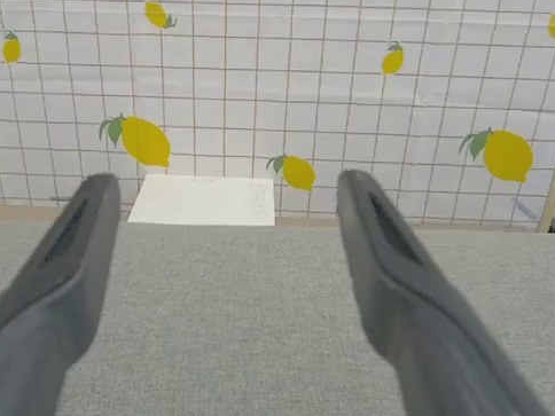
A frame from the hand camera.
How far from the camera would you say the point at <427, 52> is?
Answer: 85.5 cm
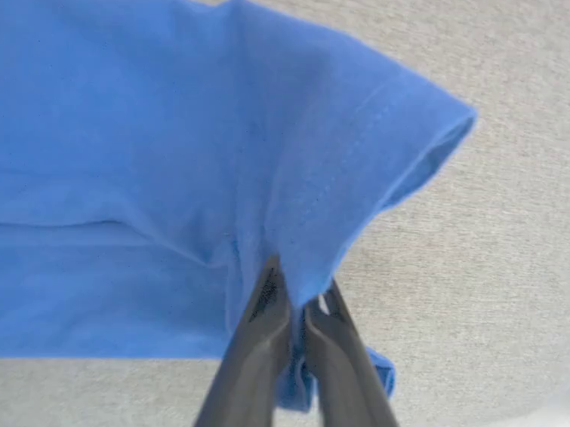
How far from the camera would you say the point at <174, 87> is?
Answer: 13.9 cm
